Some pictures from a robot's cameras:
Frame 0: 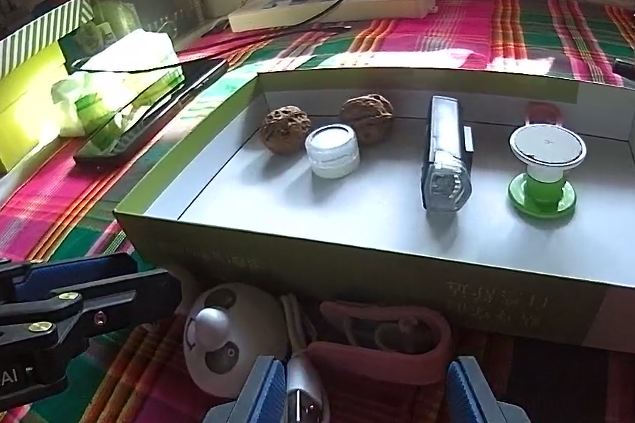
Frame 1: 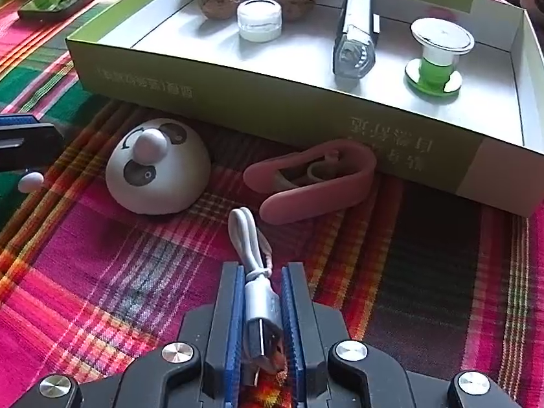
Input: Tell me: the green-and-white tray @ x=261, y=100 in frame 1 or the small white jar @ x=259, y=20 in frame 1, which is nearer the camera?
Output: The green-and-white tray
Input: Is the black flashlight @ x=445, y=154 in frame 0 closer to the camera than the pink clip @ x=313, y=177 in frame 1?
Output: No
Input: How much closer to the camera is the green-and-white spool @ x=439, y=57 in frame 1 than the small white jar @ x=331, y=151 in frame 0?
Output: 35 mm
